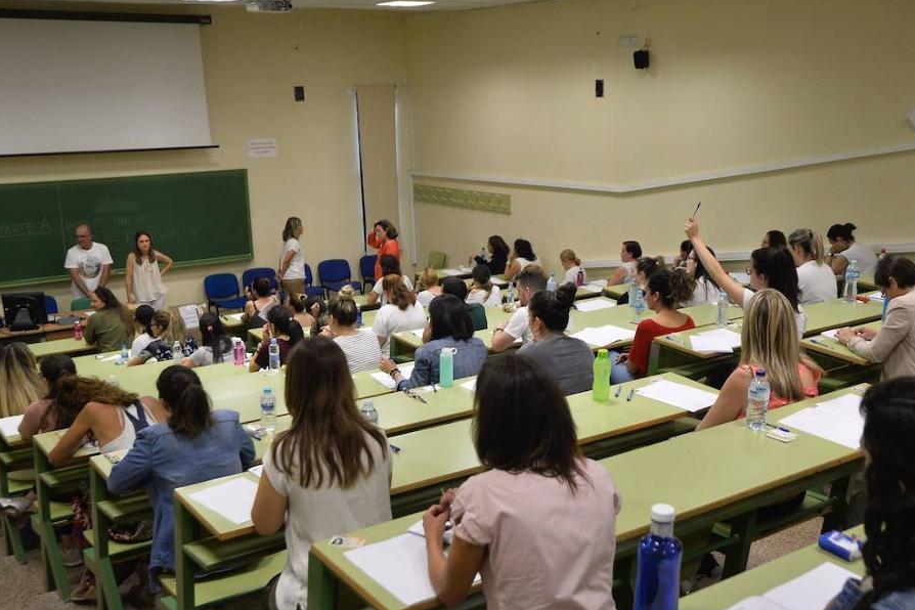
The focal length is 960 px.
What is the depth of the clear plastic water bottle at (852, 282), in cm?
695.3
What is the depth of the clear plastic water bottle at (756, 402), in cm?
370.2
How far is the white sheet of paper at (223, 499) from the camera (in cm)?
341.6
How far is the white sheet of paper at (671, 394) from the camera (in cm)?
447.7
